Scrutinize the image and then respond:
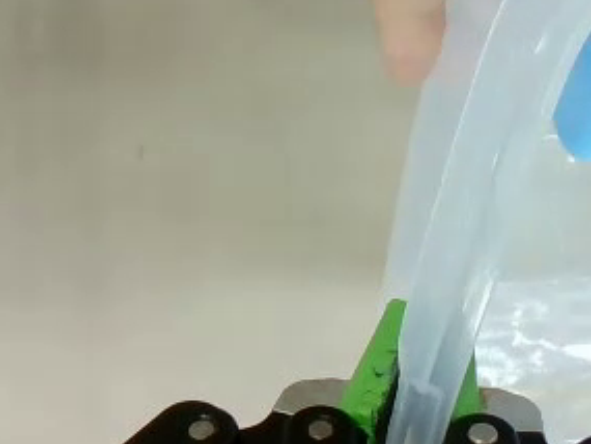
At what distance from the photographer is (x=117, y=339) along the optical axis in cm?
35.5

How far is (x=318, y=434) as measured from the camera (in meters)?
0.107

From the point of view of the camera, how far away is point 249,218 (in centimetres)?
34.8

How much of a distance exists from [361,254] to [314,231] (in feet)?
0.104

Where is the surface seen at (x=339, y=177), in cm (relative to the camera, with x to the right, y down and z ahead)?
(2.0, -2.1, 35.6)

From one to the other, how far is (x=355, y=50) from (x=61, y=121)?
0.430 feet

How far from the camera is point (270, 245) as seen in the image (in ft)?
1.181

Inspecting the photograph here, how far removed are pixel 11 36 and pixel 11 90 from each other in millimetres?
22

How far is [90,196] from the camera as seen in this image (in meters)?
0.317

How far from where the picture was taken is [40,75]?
286 millimetres

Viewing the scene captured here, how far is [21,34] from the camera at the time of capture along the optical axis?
0.904 ft

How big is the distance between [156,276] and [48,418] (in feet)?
0.336

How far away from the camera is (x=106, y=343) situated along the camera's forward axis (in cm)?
35.5

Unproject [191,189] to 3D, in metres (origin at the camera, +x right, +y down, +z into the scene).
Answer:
(-0.046, -0.014, 0.331)

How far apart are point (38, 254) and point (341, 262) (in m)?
0.149

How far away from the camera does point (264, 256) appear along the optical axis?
361mm

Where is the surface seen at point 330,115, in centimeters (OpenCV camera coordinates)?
(1.6, -4.8, 33.9)

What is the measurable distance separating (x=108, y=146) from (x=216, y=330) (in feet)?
0.369
